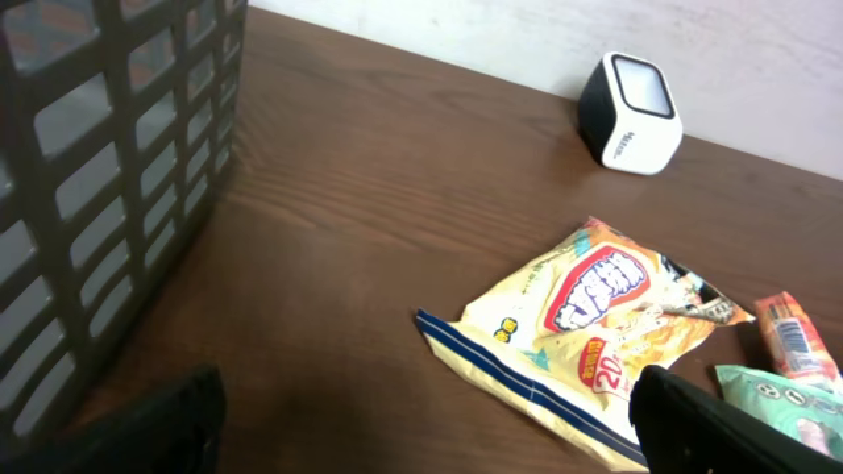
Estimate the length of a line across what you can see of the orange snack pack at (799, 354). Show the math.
Actual span ≈ 7.0 cm
Endpoints: (766, 297), (817, 386)
Apparent span = sqrt((817 - 766)^2 + (386 - 297)^2) = 103 px
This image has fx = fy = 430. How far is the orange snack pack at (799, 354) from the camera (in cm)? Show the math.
Depth = focal length * actual span / apparent span = 430 * 7.0 / 103 = 29.2 cm
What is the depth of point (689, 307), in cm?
27.6
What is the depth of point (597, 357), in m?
0.217
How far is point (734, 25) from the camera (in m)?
0.518
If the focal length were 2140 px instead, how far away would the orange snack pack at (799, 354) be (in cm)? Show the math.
Depth = focal length * actual span / apparent span = 2140 * 7.0 / 103 = 145.4 cm
